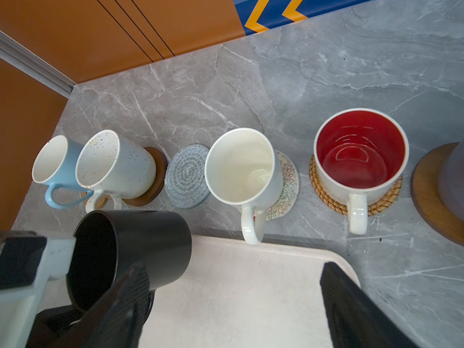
### Is the black mug at 142,243 beyond where the jaws end up after a 4.1 cm advance along their pointing direction?
yes

### Estimate the distance from the camera to the bare grey-blue coaster at 187,175. I need it in centimeters. Digits only.
38.9

### In which direction and by how much should the end effector translate sideways to align with the black mug at 142,243? I need it in centimeters. Digits only. Use signs: + is right.
-9.1

### The bare grey-blue coaster at 187,175 is on the left or the right of the end effector?
left

